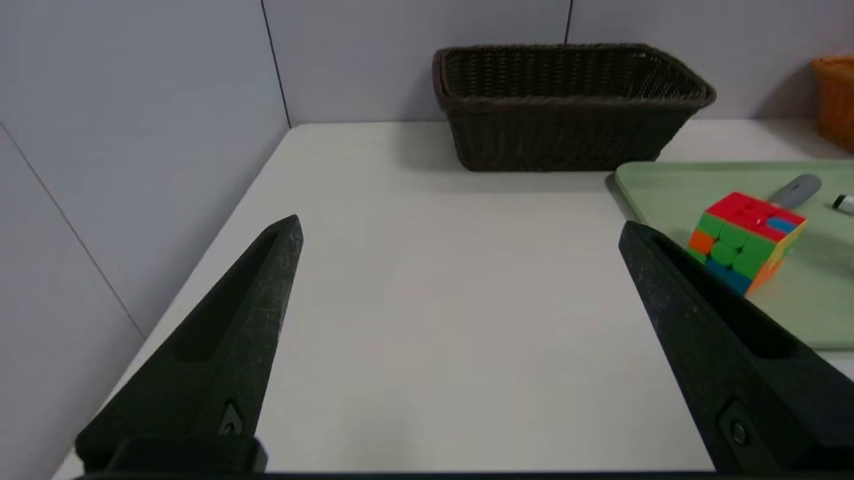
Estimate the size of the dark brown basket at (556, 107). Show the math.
True size: about 26.4 cm
Edges: (442, 109), (706, 105)
Size in the image = sqrt((706 - 442)^2 + (109 - 105)^2) = 264 px
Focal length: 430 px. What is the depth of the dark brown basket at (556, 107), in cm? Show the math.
Distance from the camera = focal length * true size / size in the image = 430 * 26.4 / 264 = 43.0 cm
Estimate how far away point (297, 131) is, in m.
0.640
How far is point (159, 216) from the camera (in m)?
0.371
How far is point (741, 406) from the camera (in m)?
0.075
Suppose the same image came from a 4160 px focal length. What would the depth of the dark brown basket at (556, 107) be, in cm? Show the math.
Distance from the camera = focal length * true size / size in the image = 4160 * 26.4 / 264 = 416.0 cm
